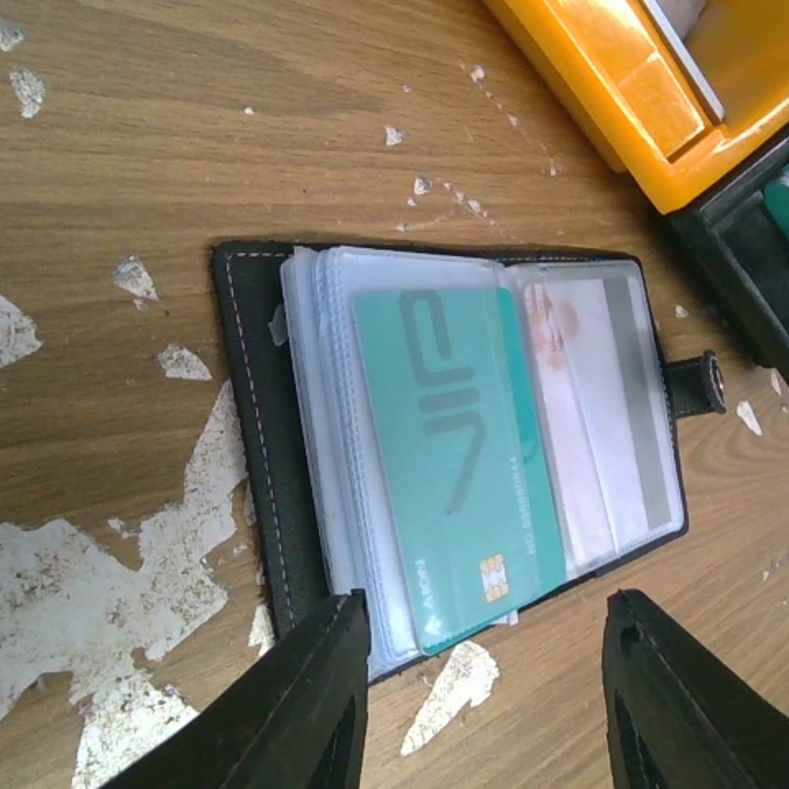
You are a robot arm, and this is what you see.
Q1. Am I to the right of the orange bin at (770, 56), meaning I should slide left?
A1. No

Q2. What is the Euclidean distance from the gripper fingertips to the teal credit card at (447, 378)? [centimetres] Number only.
A2. 7.9

Q3. Estimate how far from the lens the orange bin at (770, 56) is. [centimetres] Number only.
A3. 20.8

Q4. In the end effector's frame, what's the up/down move from the current aim to the orange bin at (770, 56)? [centimetres]
A4. 8.4 up

